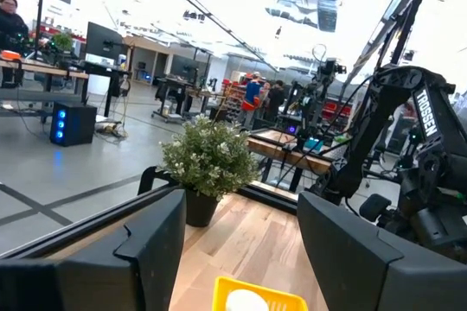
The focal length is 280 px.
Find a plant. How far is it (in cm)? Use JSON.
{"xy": [210, 163], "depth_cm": 50.2}
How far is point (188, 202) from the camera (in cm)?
54.7
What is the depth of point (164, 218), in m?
0.081
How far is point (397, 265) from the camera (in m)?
0.057
